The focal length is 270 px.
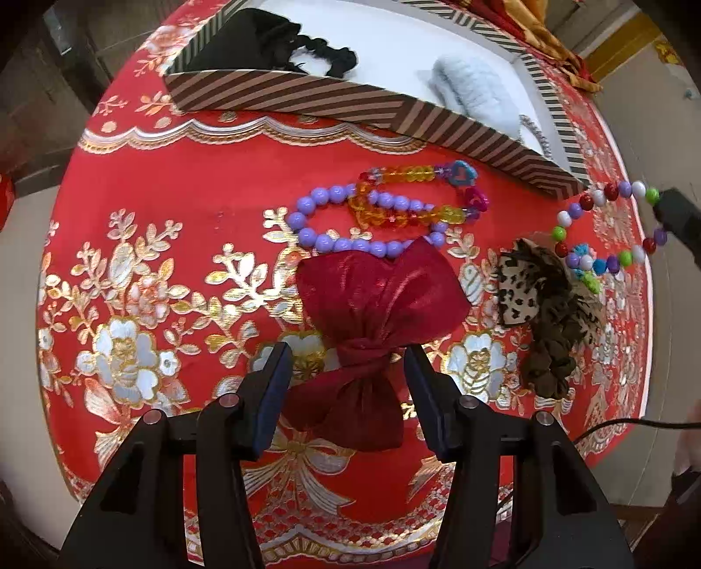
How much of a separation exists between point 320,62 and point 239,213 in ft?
0.455

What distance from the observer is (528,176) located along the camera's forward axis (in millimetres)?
165

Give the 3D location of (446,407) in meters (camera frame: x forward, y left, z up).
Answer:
(0.076, -0.032, -0.039)

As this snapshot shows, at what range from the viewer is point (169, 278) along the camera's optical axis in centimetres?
12.0

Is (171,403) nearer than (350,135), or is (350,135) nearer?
(171,403)

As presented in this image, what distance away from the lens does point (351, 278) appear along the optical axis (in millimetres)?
110

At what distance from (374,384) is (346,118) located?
0.153m

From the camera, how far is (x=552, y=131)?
0.183 meters

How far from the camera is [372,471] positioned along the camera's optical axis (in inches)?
4.98

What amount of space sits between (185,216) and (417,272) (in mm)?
124

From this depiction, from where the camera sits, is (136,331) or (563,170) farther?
(563,170)

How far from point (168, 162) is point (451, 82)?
0.203m

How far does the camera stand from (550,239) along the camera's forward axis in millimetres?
145

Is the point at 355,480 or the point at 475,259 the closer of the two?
the point at 355,480

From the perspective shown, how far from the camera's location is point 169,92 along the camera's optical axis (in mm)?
108

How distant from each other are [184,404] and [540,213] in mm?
280

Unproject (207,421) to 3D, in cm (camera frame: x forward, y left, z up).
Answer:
(6.5, 4.1, -4.0)

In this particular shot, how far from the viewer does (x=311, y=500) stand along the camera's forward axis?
117 mm

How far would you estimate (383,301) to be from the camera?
0.112 meters

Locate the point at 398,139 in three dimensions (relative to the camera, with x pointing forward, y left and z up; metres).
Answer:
(0.156, -0.033, 0.096)

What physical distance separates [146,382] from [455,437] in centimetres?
14.7
